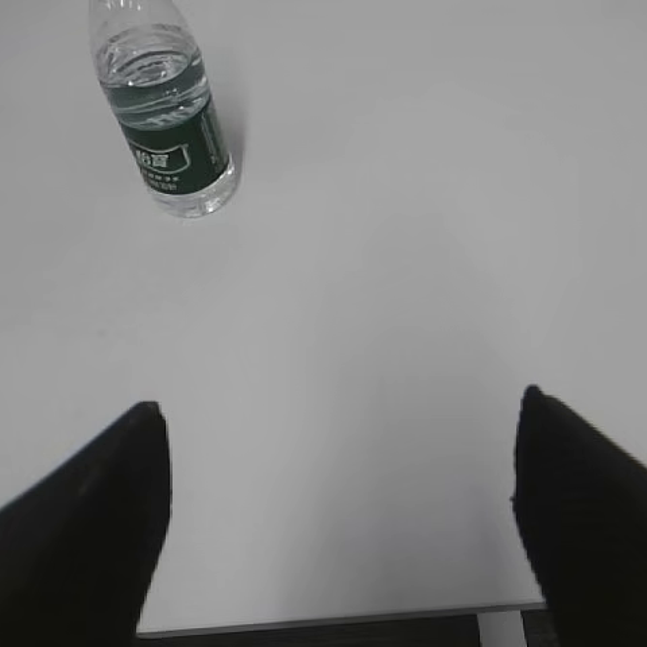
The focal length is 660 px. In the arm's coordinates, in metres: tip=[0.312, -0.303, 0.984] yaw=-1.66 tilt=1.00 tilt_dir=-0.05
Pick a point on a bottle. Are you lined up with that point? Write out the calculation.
Bottle: pixel (148, 66)
Going straight down, the gripper lands at: (362, 608)
Offset right in the image ≈ -0.104 m
Offset up in the image ≈ 0.256 m
Image right, in the arm's axes = (cos(yaw), sin(yaw)) = (cos(-1.66), sin(-1.66)) = (-0.089, -0.996)
Image up, in the arm's axes = (-sin(yaw), cos(yaw)) = (0.996, -0.089)
Move = offset right × image right + offset up × image up = -0.104 × (-0.089, -0.996) + 0.256 × (0.996, -0.089) = (0.264, 0.081) m
Target = tip + move = (0.312, -0.303) + (0.264, 0.081) = (0.576, -0.222) m
Length of the move = √(0.264² + 0.081²) = 0.276 m
Lined up (within 0.02 m)? 0.276 ≥ 0.02, so no
